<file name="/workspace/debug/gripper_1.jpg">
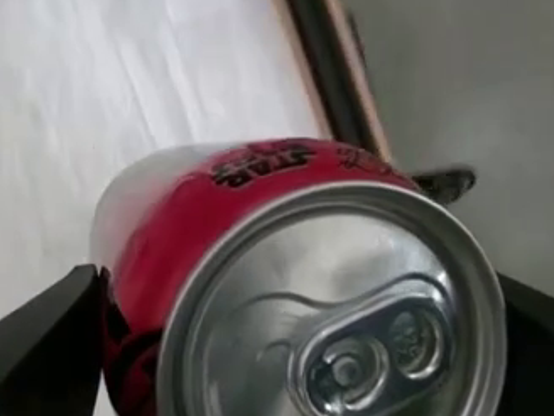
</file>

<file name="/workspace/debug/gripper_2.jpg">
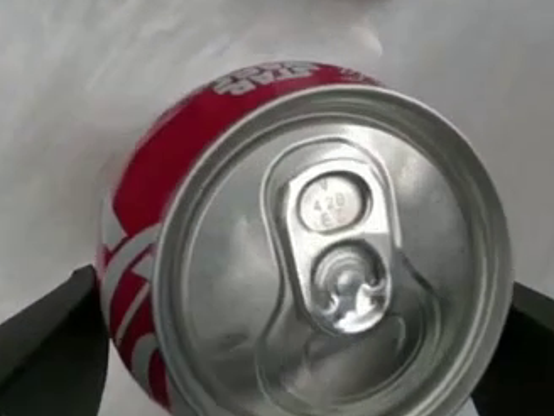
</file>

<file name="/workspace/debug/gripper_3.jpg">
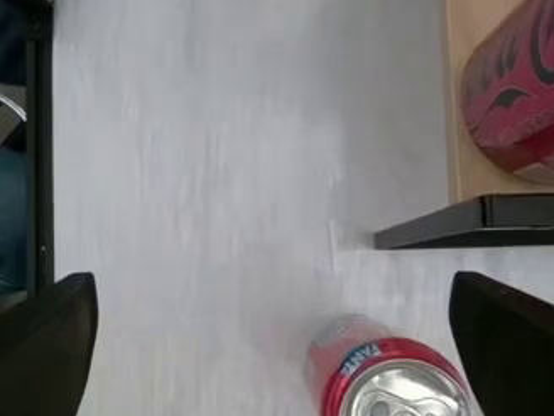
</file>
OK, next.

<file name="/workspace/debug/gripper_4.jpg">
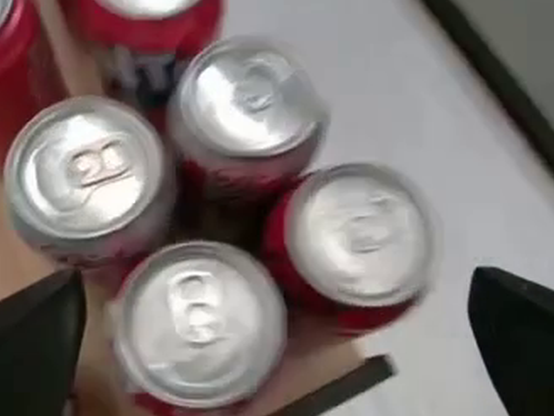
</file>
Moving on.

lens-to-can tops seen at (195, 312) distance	17.9 cm
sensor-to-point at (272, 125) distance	19.7 cm
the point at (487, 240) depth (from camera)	49.6 cm
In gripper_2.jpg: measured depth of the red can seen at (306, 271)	7.7 cm
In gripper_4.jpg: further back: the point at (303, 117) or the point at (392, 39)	the point at (392, 39)
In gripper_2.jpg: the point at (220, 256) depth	7.6 cm
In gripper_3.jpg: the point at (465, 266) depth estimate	35.7 cm
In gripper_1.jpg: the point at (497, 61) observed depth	132.5 cm
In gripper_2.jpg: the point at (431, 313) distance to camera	8.3 cm
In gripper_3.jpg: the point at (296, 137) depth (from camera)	36.5 cm
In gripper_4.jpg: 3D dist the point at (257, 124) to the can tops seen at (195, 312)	7.0 cm
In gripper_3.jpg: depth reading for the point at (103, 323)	34.7 cm
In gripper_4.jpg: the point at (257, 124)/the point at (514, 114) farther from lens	the point at (514, 114)
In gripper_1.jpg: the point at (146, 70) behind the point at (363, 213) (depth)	26.1 cm
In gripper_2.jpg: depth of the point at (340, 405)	8.1 cm
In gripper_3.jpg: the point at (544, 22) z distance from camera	15.7 cm
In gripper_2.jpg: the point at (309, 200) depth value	7.8 cm
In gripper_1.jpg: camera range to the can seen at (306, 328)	8.4 cm
